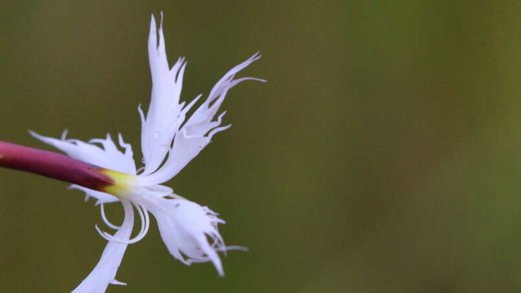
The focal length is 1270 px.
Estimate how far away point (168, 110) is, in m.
0.125
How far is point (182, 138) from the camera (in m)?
0.123
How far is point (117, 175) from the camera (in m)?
0.126
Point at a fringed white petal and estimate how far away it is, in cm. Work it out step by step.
Pixel: (160, 101)
Edges: (153, 171), (162, 19)
Span in pixels = √((162 − 153)² + (171 − 19)²) = 152 px
Real span ≈ 1.5 cm
Distance from the camera = focal length × real span / span in pixels = 1270 × 1.5 / 152 = 12.5 cm
